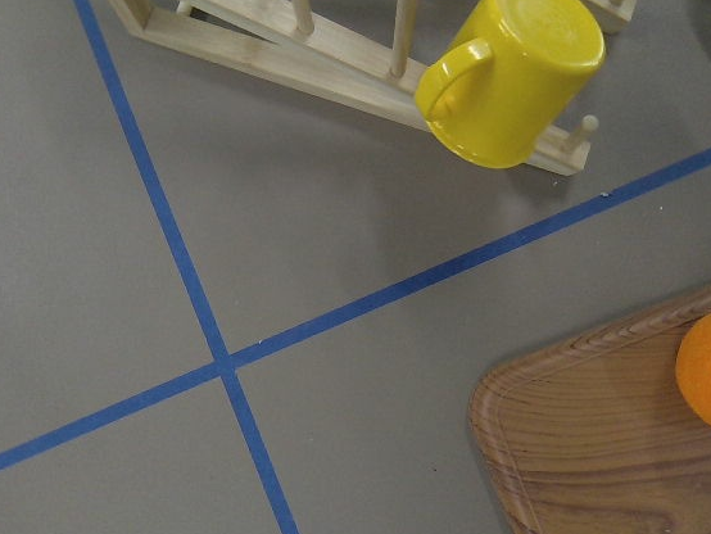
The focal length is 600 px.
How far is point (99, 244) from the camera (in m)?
0.392
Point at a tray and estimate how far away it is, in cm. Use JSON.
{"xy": [620, 489], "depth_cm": 35.0}
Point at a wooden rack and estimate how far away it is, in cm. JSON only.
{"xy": [300, 51], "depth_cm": 33.9}
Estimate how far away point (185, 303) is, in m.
0.385
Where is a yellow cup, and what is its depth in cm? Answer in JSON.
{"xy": [529, 46], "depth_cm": 27.1}
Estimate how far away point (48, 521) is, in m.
0.375
